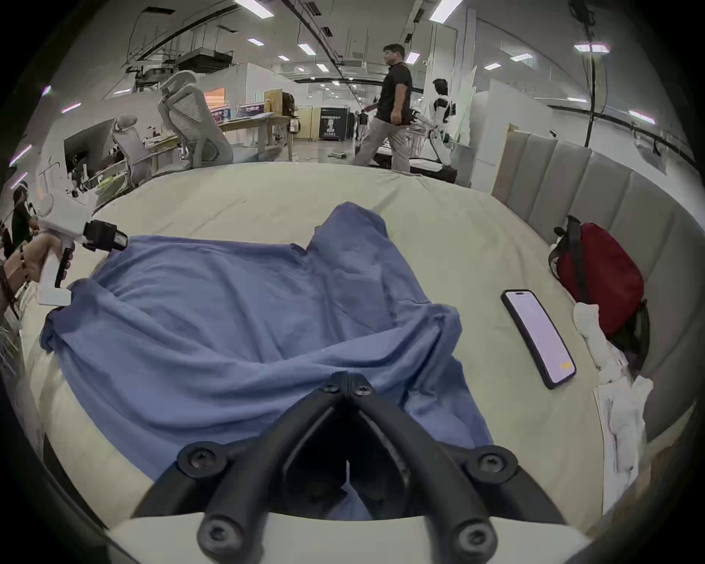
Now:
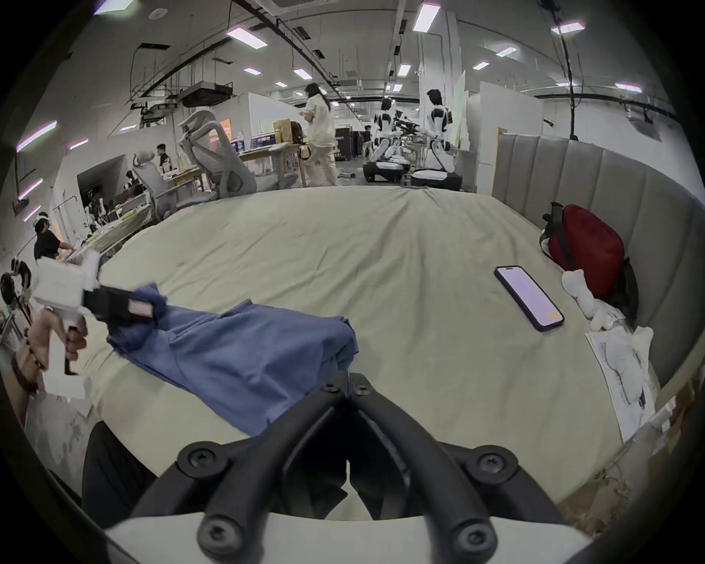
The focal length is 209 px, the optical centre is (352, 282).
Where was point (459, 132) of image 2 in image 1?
[460, 126]
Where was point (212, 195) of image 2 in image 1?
[186, 165]
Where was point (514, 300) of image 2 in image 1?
[524, 340]
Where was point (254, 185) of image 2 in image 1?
[230, 156]
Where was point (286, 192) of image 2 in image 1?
[263, 165]
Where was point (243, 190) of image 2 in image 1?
[218, 160]
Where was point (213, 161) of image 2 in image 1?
[190, 127]
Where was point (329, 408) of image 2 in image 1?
on the gripper
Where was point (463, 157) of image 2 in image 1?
[461, 152]
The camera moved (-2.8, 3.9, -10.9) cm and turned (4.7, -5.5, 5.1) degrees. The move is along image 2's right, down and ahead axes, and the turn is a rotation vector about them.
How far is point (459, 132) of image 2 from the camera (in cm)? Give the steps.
In image 1: (460, 126)
Lens distortion: too large to triangulate
Depth ≈ 242.8 cm
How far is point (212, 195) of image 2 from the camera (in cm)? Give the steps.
In image 1: (186, 165)
Lens distortion: too large to triangulate
Depth ≈ 104.4 cm
